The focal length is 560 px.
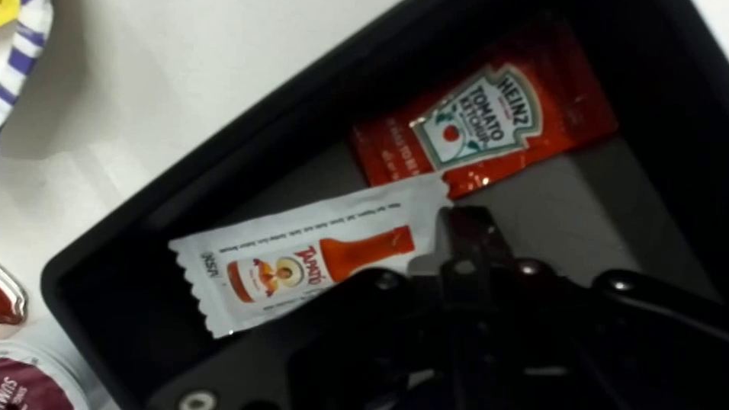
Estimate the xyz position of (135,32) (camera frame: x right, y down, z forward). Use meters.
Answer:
(-0.076, -0.057, 0.182)

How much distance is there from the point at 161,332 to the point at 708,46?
0.546ft

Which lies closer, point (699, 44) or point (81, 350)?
point (699, 44)

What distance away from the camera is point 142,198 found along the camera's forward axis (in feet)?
0.466

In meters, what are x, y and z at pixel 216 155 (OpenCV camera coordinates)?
(-0.036, -0.012, 0.134)

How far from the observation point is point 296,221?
17.6 centimetres

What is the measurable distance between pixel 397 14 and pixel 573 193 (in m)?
0.084

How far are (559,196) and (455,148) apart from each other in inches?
1.38

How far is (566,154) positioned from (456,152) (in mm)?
32

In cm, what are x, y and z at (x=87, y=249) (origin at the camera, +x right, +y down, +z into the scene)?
(-7.3, 1.2, 14.8)

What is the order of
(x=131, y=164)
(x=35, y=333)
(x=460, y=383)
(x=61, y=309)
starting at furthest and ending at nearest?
(x=131, y=164) → (x=35, y=333) → (x=61, y=309) → (x=460, y=383)

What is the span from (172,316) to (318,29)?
0.103 metres

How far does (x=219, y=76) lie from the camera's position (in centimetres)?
18.1

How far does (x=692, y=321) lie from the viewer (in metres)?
0.108

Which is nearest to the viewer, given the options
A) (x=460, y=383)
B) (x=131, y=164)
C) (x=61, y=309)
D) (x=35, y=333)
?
(x=460, y=383)

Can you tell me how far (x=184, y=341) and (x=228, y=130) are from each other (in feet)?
0.271

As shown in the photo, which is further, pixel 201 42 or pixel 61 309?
pixel 201 42

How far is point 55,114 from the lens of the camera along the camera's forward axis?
195 mm

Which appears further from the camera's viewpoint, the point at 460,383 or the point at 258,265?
the point at 258,265

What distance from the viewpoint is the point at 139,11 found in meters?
0.180

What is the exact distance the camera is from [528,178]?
0.170 m

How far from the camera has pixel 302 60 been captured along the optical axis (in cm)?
17.5

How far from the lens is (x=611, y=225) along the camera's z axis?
0.169 meters
